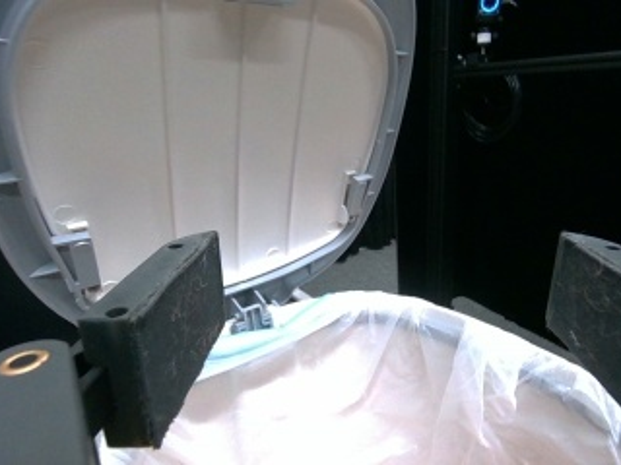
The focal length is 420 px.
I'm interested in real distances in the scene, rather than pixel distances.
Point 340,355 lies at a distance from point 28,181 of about 190 millimetres.
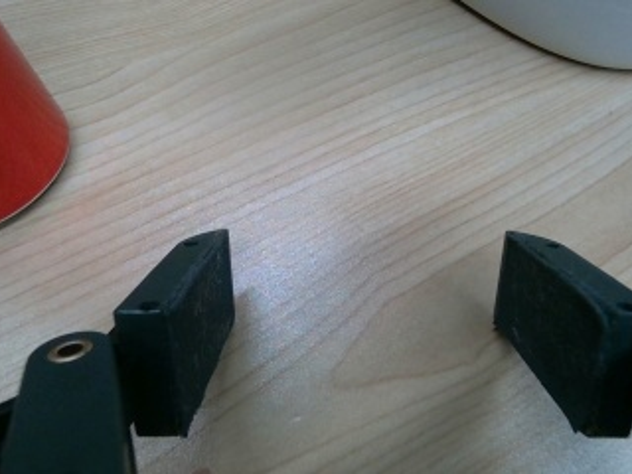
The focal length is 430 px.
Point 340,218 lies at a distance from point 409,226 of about 19 millimetres.
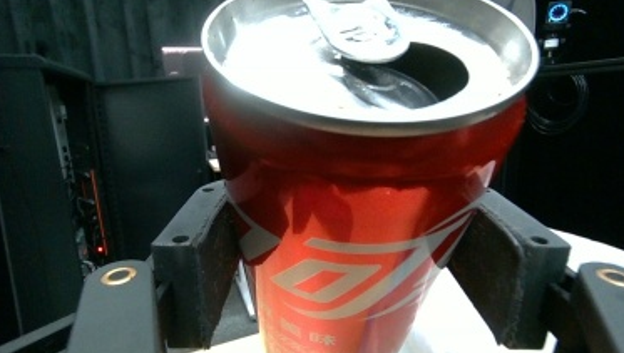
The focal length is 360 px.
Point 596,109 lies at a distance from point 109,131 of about 1876 millimetres.
